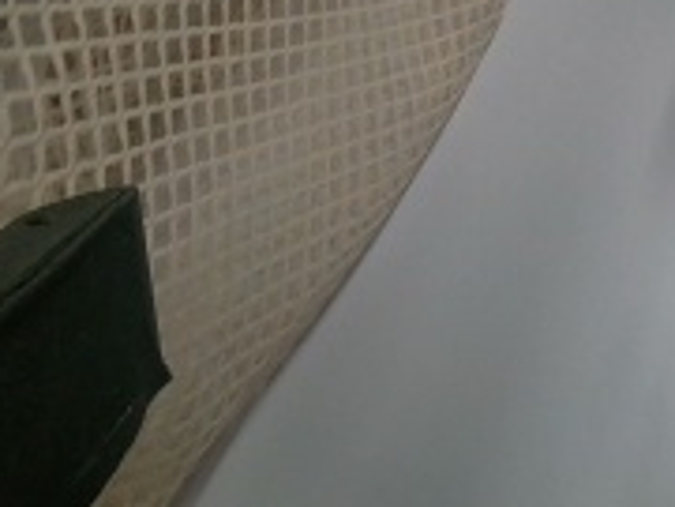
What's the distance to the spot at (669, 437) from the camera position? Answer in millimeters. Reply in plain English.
The estimated depth of the spot at (669, 437) from the camera is 167 millimeters.
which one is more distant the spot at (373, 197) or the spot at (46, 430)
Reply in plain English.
Of the two, the spot at (373, 197) and the spot at (46, 430), the farther is the spot at (373, 197).
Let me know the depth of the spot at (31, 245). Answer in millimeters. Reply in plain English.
The distance from the camera to the spot at (31, 245) is 80 millimeters.
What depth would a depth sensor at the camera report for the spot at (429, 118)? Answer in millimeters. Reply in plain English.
The spot at (429, 118) sits 213 millimeters from the camera.
